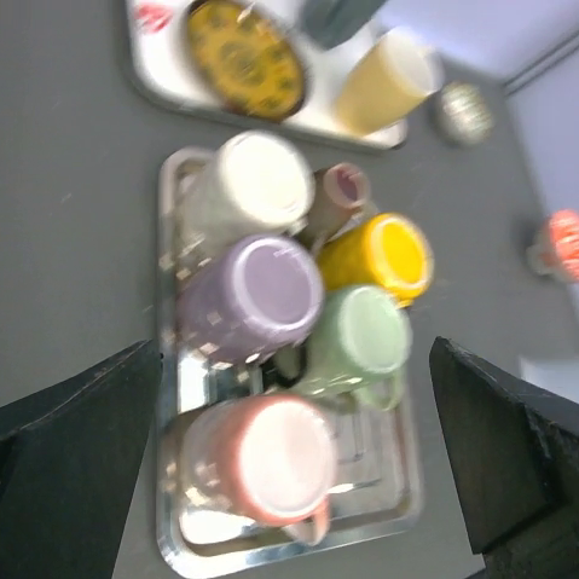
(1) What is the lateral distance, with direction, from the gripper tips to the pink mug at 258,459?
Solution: Looks like 2.1 centimetres left.
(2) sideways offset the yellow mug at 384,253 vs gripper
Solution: Approximately 8.0 centimetres right.
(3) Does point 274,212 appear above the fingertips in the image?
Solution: Yes.
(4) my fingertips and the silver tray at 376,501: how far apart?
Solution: Around 34.6 centimetres, I'd say.
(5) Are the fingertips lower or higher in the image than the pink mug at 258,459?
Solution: The fingertips are higher in the image.
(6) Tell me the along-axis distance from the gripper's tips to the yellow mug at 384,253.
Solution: 21.3 centimetres or so.
